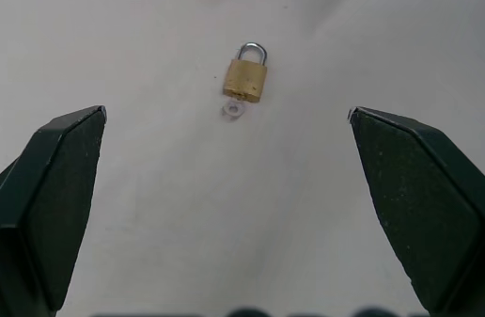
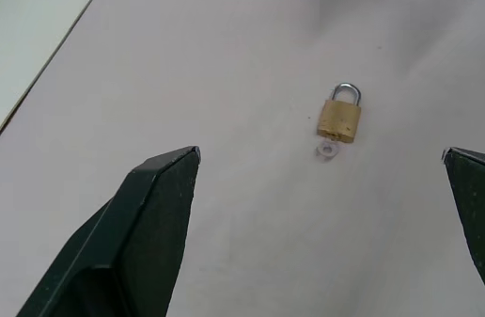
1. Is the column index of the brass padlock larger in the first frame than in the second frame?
no
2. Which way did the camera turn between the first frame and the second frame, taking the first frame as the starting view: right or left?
left
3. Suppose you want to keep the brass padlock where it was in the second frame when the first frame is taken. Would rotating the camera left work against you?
no
